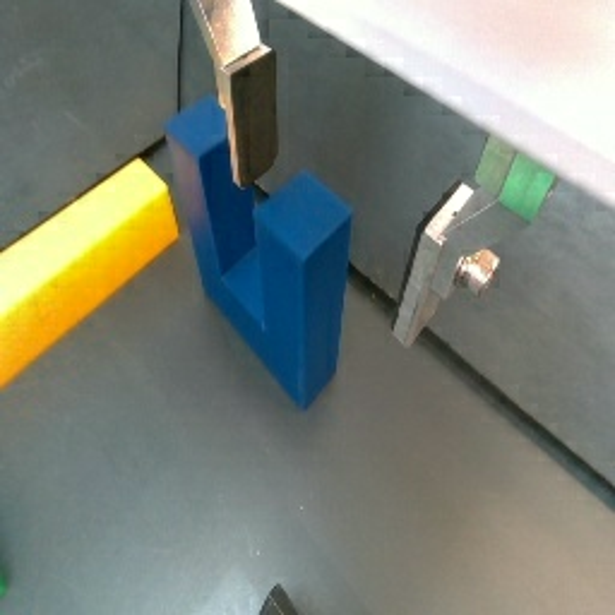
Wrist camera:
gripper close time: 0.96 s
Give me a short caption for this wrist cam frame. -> Gripper over colored blocks
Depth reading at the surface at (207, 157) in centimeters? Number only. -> 18.0
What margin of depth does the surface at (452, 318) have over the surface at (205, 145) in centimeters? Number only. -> 5.5
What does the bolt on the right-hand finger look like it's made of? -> It looks like shiny metal.
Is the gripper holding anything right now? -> It doesn't look like it's gripping anything, though one finger overlaps the U-shaped piece in view.
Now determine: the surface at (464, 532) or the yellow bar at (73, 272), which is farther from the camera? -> yellow bar at (73, 272)
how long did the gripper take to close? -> It took 0.96 s.
